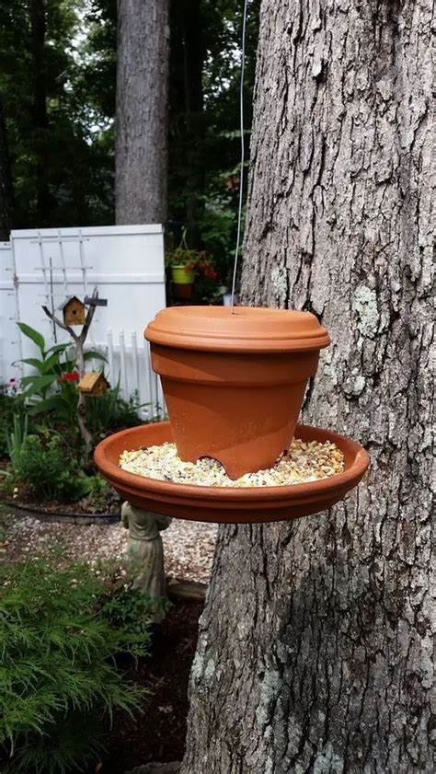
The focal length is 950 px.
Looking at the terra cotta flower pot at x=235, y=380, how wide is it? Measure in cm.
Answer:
14.9 cm
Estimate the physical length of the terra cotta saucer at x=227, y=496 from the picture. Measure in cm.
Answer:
22.7 cm
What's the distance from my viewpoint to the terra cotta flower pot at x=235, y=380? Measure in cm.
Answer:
90.2 cm
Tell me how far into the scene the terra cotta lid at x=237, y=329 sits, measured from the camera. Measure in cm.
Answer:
87.8 cm
